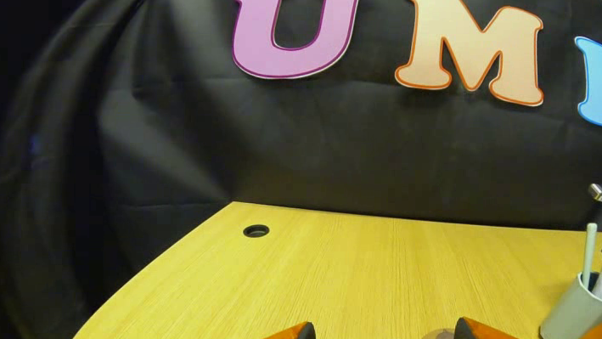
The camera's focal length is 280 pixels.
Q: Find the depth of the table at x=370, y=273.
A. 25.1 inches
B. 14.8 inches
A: B. 14.8 inches
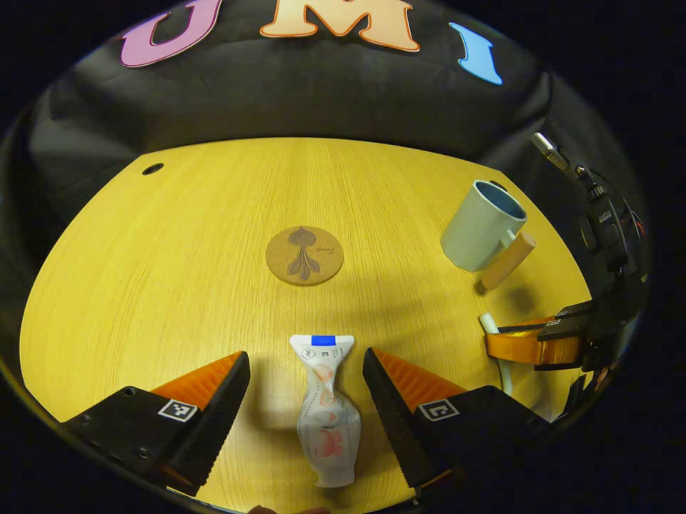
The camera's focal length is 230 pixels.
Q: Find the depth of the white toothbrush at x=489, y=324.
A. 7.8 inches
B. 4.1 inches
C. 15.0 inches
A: A. 7.8 inches
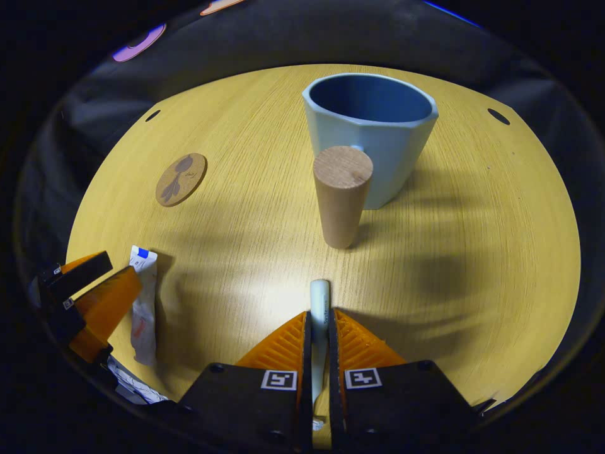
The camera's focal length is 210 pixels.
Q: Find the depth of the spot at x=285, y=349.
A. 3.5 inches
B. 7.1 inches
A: A. 3.5 inches
